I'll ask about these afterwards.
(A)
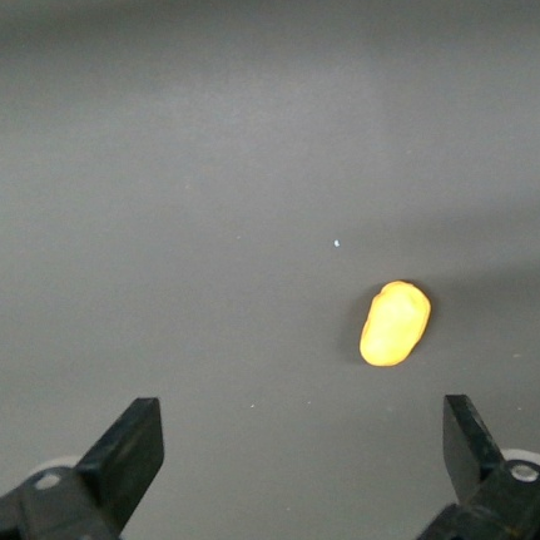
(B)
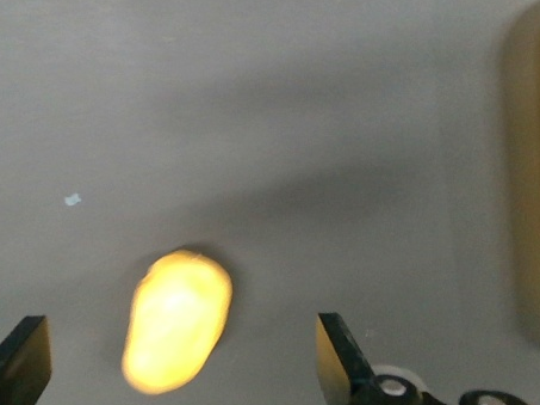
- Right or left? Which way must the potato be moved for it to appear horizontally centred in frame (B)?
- right
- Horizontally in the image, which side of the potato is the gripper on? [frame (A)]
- left
